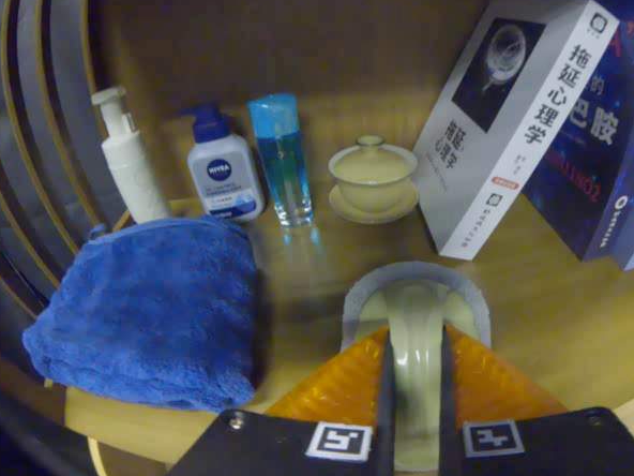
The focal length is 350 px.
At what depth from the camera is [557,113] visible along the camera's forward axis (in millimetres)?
182

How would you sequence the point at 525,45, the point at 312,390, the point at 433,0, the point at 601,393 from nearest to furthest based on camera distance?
the point at 312,390
the point at 601,393
the point at 525,45
the point at 433,0

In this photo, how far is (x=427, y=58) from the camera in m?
0.315

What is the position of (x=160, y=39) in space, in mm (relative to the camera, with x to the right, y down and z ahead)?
(-193, -228, 295)

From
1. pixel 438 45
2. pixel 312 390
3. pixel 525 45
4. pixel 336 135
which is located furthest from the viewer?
pixel 336 135

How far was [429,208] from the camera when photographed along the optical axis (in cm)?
30.7

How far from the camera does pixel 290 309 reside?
27.7 cm

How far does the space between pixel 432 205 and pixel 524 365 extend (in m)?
0.179

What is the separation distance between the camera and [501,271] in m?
0.264

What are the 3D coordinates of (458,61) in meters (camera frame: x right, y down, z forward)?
(0.139, -0.213, 0.302)

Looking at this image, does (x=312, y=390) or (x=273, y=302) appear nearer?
(x=312, y=390)

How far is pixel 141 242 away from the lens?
266 millimetres

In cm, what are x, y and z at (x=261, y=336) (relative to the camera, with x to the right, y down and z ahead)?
(-4.6, 8.5, 25.9)

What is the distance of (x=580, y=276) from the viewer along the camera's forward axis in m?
0.235

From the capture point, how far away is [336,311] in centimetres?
26.7

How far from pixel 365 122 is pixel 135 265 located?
0.947ft

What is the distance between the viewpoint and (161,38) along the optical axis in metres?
0.294

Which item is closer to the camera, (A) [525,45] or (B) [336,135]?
(A) [525,45]

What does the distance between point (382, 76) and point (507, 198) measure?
20.8 centimetres

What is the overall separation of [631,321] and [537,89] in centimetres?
22.1

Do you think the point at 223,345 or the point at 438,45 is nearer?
the point at 223,345

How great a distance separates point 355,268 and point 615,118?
253 millimetres

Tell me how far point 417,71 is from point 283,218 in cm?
22.9
